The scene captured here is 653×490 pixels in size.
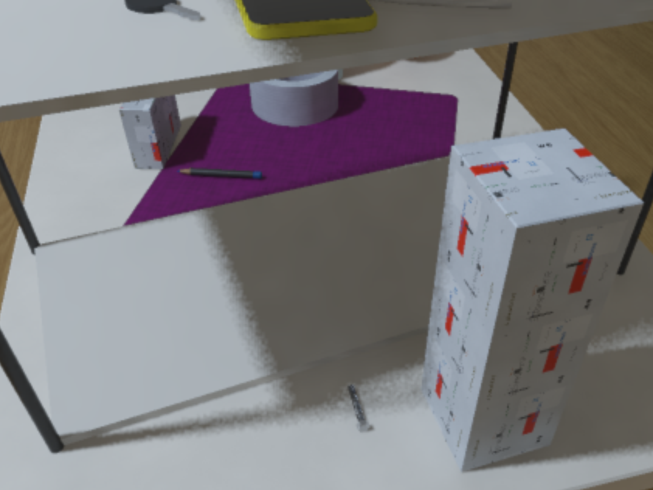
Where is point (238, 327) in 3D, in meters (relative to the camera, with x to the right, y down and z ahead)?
(-0.069, 0.065, 0.509)

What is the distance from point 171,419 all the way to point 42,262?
0.21m

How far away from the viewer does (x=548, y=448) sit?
1.384ft

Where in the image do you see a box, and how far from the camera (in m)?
(151, 131), 0.668 m

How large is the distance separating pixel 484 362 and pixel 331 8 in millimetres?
212

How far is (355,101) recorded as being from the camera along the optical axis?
0.81 m

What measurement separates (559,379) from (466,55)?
650 mm

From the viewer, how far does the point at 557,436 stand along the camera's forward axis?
429mm

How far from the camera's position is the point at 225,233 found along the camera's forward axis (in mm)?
601

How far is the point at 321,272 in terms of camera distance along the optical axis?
557mm

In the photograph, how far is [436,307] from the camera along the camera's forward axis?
0.40 meters

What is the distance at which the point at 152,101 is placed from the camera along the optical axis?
666mm

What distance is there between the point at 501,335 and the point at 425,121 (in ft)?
1.59

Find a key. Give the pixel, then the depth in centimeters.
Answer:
(158, 3), 38.3 centimeters

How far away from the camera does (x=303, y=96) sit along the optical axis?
743 mm

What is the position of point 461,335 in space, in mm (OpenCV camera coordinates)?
(79, 53, 367)
